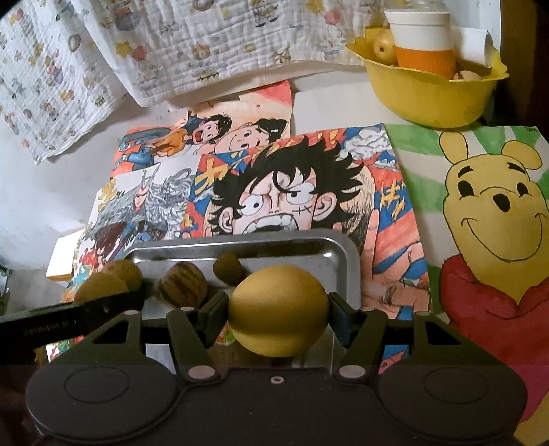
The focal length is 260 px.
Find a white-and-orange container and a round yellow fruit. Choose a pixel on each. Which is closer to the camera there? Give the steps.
White-and-orange container: at (424, 42), depth ≈ 18.9 cm
Round yellow fruit: at (279, 308), depth ≈ 11.6 cm
Compare the depths: 11.6 < 18.9
Closer: round yellow fruit
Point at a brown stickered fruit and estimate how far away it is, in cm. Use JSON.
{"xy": [184, 287], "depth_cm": 21.6}
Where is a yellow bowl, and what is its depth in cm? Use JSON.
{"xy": [424, 98], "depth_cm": 22.0}
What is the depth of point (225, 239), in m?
0.264
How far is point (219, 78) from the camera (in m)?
0.363
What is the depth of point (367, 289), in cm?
19.4
